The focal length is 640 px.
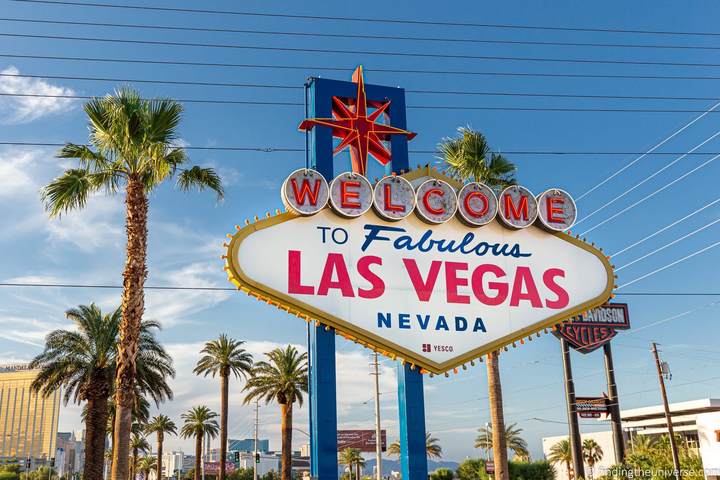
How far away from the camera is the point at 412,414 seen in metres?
16.1

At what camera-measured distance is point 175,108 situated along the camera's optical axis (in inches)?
772

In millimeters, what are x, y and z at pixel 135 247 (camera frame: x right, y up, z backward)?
(-6667, -225, -19141)

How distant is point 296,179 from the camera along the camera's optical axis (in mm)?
16453

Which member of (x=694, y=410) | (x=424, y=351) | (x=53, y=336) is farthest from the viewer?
(x=694, y=410)

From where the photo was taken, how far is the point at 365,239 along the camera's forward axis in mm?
16938

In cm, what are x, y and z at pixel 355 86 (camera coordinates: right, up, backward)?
(-14, 434, -1825)

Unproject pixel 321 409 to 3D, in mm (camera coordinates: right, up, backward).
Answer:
(-916, -4023, -15258)

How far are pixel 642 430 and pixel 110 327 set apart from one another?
62.4 metres

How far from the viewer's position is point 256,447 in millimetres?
63094

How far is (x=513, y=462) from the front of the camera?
5362cm

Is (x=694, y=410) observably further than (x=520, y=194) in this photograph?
Yes

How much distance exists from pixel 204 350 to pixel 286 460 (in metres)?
11.3

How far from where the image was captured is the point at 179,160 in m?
20.7

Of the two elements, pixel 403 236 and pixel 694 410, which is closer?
pixel 403 236

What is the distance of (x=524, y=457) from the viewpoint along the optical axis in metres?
72.6

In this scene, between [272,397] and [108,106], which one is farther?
[272,397]

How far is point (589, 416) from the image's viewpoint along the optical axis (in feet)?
180

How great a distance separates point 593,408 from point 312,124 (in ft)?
152

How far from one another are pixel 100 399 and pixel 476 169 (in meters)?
23.3

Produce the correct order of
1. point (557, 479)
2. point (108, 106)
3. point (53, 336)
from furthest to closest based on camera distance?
point (557, 479) > point (53, 336) > point (108, 106)

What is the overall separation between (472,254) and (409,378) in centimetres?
389

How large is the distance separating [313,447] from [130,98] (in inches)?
460
